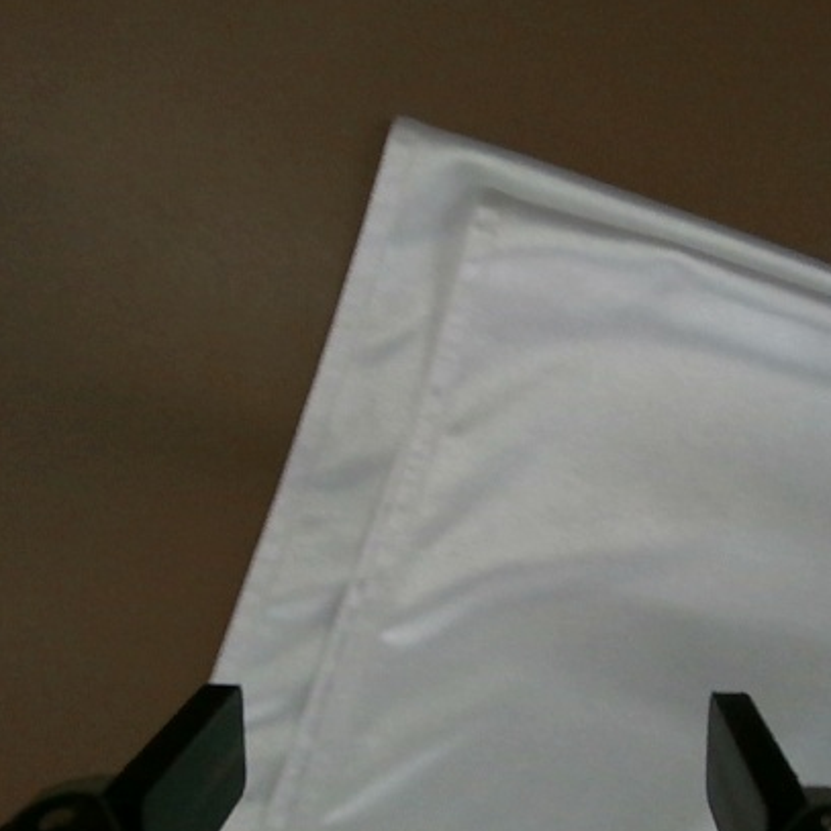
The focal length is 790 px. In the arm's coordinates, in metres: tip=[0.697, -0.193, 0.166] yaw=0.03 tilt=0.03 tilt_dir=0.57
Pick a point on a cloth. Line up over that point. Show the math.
Cloth: at (787, 505)
Where the gripper would land: (492, 552)
Offset right in the picture ≈ 0.123 m
Offset up in the picture ≈ 0.016 m
Picture right, in the arm's axes = (cos(yaw), sin(yaw)) = (cos(0.03), sin(0.03)) = (1.000, 0.030)
Picture up, in the arm's axes = (-sin(yaw), cos(yaw)) = (-0.030, 1.000)
Move = offset right · picture right + offset up · picture up = 0.123 · (1.000, 0.030) + 0.016 · (-0.030, 1.000) = (0.123, 0.020) m
Goal = tip + move = (0.697, -0.193) + (0.123, 0.020) = (0.820, -0.173) m
Length of the move = √(0.123² + 0.020²) = 0.125 m
Lined up to begin with (within 0.02 m)? 0.125 ≥ 0.02, so no
